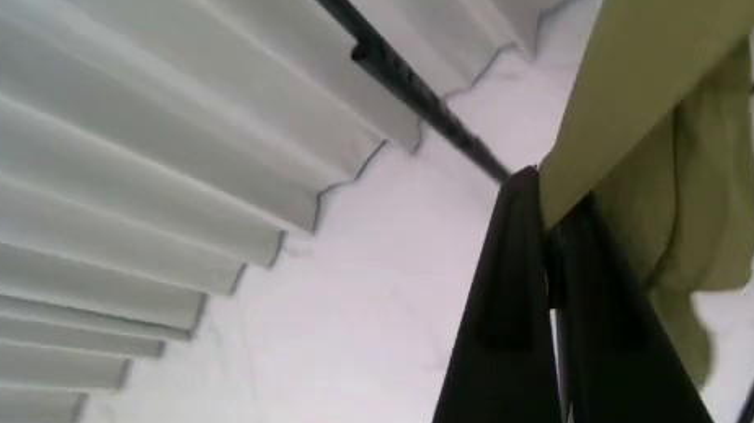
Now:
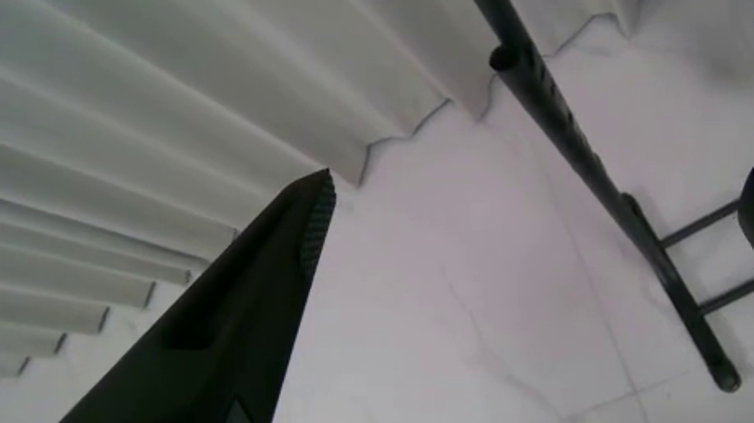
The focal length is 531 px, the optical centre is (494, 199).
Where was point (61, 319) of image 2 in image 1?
[39, 412]
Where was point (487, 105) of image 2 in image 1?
[418, 140]
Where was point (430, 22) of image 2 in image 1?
[352, 71]
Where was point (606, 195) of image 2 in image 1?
[486, 166]
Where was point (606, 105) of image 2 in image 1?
[520, 120]
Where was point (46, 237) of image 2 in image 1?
[17, 325]
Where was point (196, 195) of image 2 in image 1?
[160, 262]
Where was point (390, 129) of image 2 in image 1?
[336, 175]
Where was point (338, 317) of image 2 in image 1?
[309, 355]
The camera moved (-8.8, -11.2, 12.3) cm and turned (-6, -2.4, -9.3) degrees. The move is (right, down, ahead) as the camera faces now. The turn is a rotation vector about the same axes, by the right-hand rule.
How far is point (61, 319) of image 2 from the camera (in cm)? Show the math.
In image 1: (39, 412)
Lens distortion: too large to triangulate
Depth by eye ≈ 162.5 cm
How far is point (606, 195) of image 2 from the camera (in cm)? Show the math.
In image 1: (486, 166)
Lens distortion: small
With the camera's turn undone = (486, 166) rotated by (6, 2.4, 9.3) degrees = (518, 111)
Shift in x = 518 - 606 = -88 px
Pixels from centre = 518 - 494 = 24 px
Depth = (focal length * move right - pixels from centre * move ahead) / shift = (531 * (-8.8) - 24 * 12.3) / (-88) = (-4672.8 - 295.2) / (-88) = -4968 / (-88) = 56.5 cm
